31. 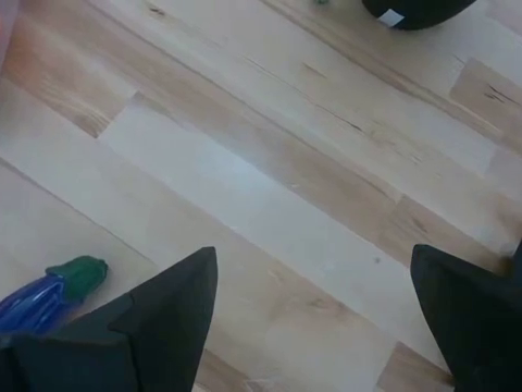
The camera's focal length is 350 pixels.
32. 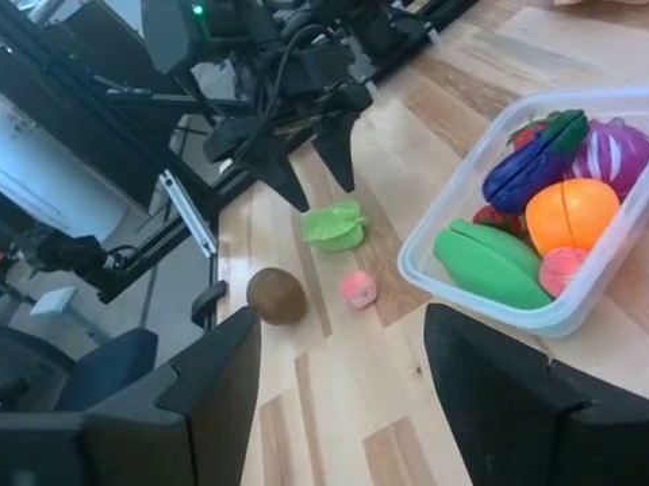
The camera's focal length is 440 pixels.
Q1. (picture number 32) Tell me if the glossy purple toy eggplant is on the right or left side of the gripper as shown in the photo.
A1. right

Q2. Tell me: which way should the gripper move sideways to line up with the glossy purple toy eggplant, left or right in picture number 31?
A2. left

